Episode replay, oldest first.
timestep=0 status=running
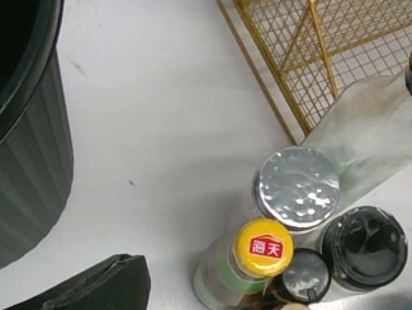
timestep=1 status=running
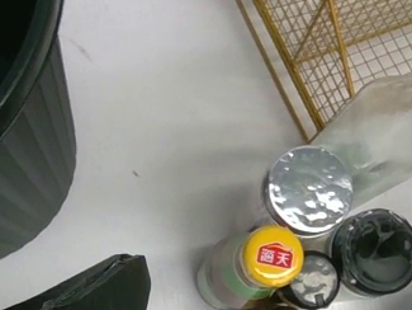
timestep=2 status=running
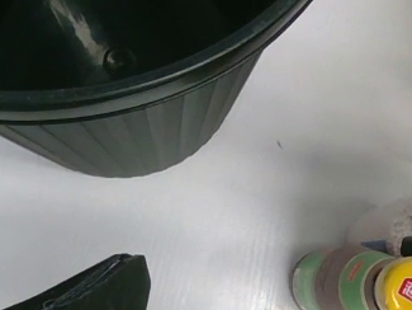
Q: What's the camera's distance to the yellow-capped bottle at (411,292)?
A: Roughly 243 millimetres.
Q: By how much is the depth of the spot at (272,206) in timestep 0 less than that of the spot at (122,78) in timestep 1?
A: 158 millimetres.
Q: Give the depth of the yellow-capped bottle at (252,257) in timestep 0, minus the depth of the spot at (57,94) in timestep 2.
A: 126 millimetres.
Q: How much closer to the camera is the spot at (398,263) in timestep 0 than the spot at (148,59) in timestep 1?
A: 130 millimetres.
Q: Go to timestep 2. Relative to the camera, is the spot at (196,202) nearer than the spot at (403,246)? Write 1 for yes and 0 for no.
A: 0
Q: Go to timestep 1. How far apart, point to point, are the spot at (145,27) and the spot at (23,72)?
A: Roughly 319 millimetres.
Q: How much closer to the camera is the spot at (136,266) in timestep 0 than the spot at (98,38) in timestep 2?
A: 315 millimetres.
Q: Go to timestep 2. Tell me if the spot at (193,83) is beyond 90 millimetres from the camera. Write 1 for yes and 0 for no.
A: 1
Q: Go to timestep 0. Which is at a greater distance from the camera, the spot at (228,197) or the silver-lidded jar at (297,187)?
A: The spot at (228,197).
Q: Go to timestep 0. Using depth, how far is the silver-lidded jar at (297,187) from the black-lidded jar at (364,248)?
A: Roughly 78 millimetres.
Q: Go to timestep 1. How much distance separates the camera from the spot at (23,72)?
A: Roughly 219 millimetres.
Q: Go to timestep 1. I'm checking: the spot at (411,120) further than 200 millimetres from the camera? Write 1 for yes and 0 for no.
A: 1
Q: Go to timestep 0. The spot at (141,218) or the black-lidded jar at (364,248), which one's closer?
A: The black-lidded jar at (364,248).
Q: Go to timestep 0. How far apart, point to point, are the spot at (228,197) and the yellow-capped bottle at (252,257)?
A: Roughly 209 millimetres.
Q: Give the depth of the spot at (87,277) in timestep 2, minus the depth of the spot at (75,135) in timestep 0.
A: -388 millimetres.
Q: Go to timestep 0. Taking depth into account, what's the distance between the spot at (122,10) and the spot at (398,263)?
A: Roughly 351 millimetres.
